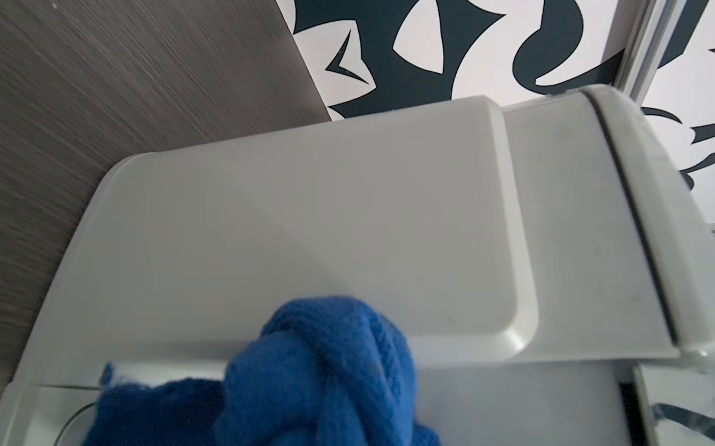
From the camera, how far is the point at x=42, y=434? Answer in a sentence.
The distance between the lens and the point at x=42, y=434 is 12.5 cm.
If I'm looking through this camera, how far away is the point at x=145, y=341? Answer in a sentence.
The distance between the camera and the point at x=145, y=341 comes out to 12.5 cm.
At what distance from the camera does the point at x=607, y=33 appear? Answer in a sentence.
Relative to the camera, the point at x=607, y=33 sits at a depth of 46.9 cm.
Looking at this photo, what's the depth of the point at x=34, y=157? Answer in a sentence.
Relative to the camera, the point at x=34, y=157 sits at a depth of 14.5 cm.
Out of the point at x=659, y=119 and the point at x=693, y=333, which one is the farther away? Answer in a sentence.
Comparing the point at x=659, y=119 with the point at x=693, y=333, the object at greater depth is the point at x=659, y=119.
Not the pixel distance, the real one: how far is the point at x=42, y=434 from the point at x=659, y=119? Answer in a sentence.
In the real scene, the point at x=42, y=434 and the point at x=659, y=119 are separated by 76.5 cm, point to point.
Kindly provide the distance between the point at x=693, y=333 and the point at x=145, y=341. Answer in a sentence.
distance from the point at x=693, y=333 to the point at x=145, y=341 is roughly 16.6 cm
